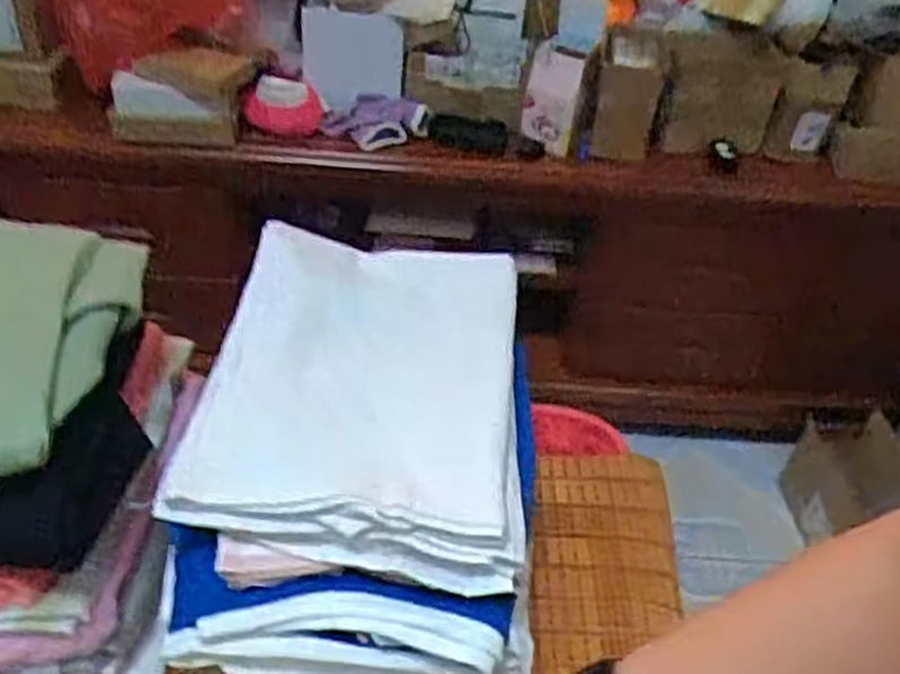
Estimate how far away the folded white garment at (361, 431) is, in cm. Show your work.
Edges: (340, 242), (340, 566)
Physical span ~ 24.1 cm
Apparent span = 566 - 242 = 324 px
Focal length ~ 900 px
Depth = focal length * physical span / apparent span = 900 * 24.1 / 324 = 66.9 cm
